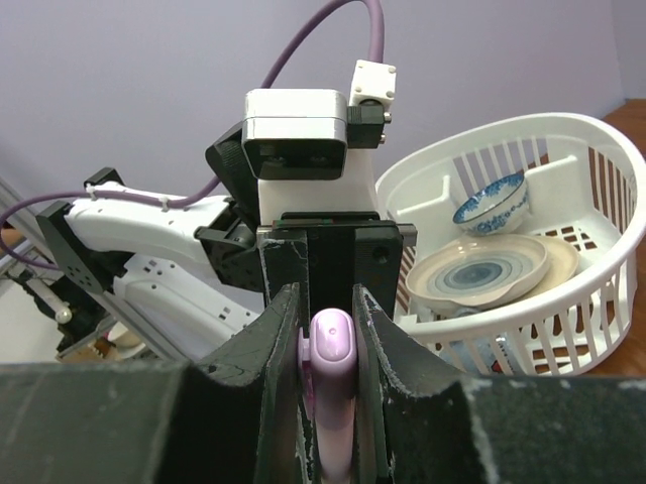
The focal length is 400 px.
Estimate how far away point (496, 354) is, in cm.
38.9
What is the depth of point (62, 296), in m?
1.325
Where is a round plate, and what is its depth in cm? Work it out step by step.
Pixel: (482, 272)
Opposite edges: (406, 287), (547, 258)
Size in pixels = √((547 − 406)² + (287 − 258)²) = 144 px
Actual size ≈ 18.4 cm
Distance from the camera = focal length × actual size ÷ size in pixels = 400 × 18.4 ÷ 144 = 51.1 cm
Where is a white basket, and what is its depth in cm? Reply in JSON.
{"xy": [583, 170], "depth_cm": 53.4}
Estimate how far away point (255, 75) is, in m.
0.625
